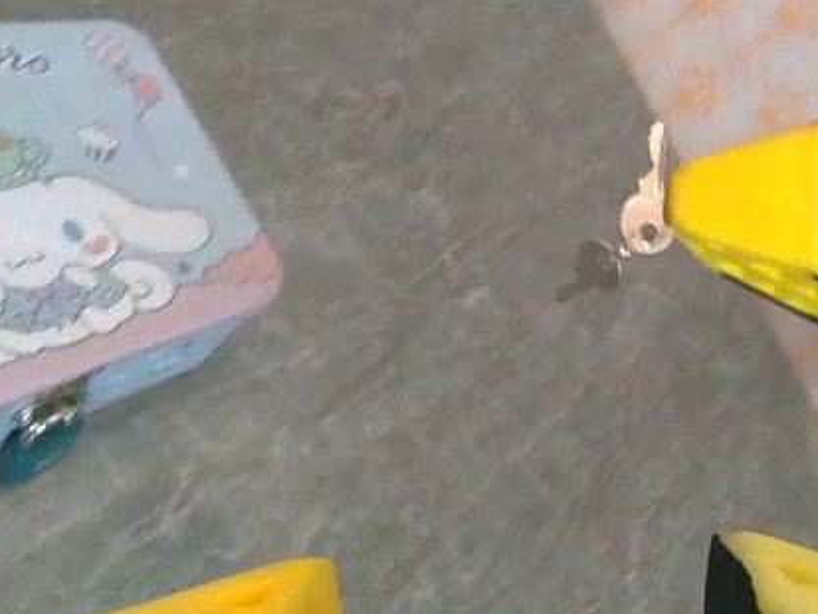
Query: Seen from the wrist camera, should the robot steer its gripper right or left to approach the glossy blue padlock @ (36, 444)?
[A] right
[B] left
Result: B
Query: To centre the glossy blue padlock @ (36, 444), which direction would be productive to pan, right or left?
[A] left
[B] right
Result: A
